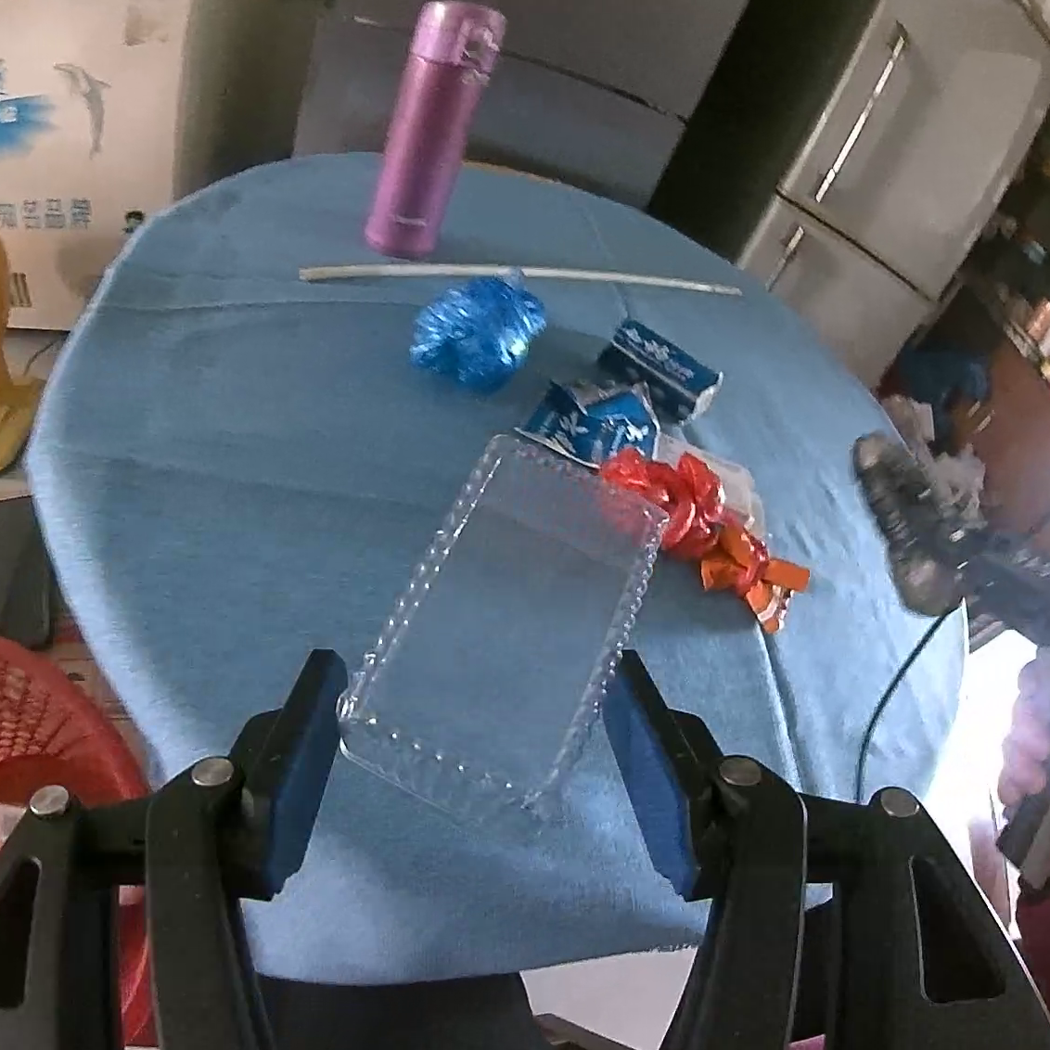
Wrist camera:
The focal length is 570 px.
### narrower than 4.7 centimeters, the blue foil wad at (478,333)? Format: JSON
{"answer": false}

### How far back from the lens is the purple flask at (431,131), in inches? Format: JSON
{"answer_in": 14.3}

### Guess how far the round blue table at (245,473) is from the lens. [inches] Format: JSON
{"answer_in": 10.7}

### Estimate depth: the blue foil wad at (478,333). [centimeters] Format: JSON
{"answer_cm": 31.9}

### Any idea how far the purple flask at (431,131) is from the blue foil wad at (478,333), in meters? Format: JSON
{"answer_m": 0.197}

